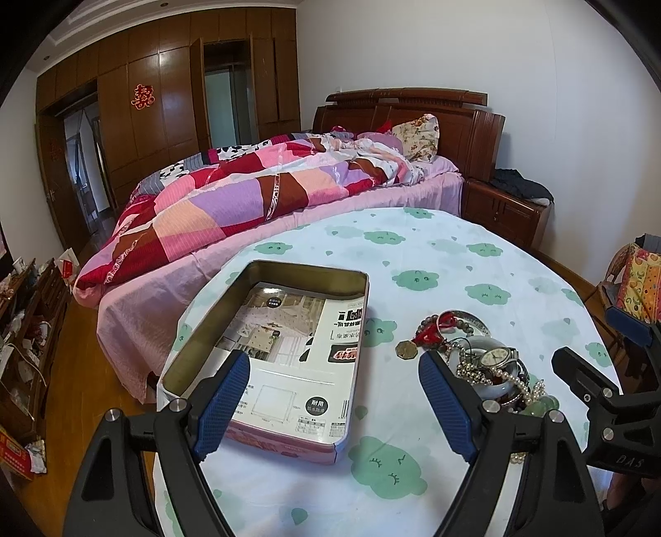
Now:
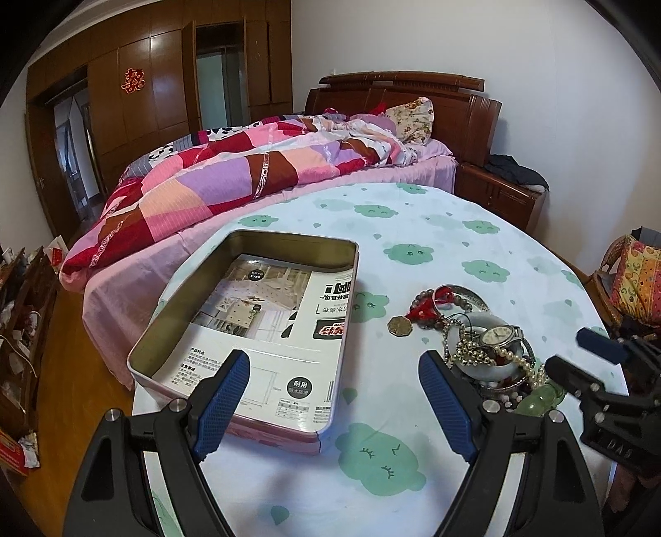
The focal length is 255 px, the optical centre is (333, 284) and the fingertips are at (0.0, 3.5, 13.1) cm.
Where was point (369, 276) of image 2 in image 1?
[378, 303]
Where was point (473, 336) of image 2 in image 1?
[473, 357]
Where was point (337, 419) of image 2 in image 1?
[351, 433]
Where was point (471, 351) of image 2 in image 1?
[469, 372]
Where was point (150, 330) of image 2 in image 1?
[180, 354]
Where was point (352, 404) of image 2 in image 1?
[363, 420]
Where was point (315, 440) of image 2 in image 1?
[331, 451]
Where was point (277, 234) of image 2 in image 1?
[293, 265]
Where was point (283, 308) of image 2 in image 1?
[300, 334]
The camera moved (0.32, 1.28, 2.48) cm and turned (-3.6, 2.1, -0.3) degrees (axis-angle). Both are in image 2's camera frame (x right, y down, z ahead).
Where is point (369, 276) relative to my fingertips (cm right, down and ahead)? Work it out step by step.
Match in image 1: (378, 303)
Lens distortion: small
Corrected for the turn = (378, 303) rotated by (3.6, -2.1, 0.3) degrees = (368, 287)
Parallax in y = 287 − 276 = 11 px
Pixels from centre = 287 − 284 = 3 px
Depth = (focal length × move down − pixels from centre × move ahead) / parallax = (255 × 1.28 − 3 × 2.48) / 11 = (326.4 − 7.44) / 11 = 318.96 / 11 = 29.0 cm
Right of the camera = (x − centre x) × depth / focal length = (369 − 333) × 29.0 / 255 = 4.1 cm
Down from the camera = (y − centre y) × depth / focal length = (276 − 284) × 29.0 / 255 = -0.9 cm
From the fingertips = (right, down, depth) − fingertips = (4.1, -0.9, 29.0) − (0.0, 3.5, 13.1) = (4.1, -4.4, 15.9) cm
Between the fingers? no
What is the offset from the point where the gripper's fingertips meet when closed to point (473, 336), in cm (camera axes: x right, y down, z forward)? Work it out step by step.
Match in image 1: (473, 357)
Lens distortion: too large to triangulate
Depth by eye ≈ 19.0 cm
Right of the camera ≈ 11.9 cm
Down from the camera ≈ 4.4 cm
From the fingertips = (right, down, depth) − fingertips = (11.9, 4.4, 19.0) − (0.0, 3.5, 13.1) = (11.9, 0.9, 5.9) cm
Between the fingers? no
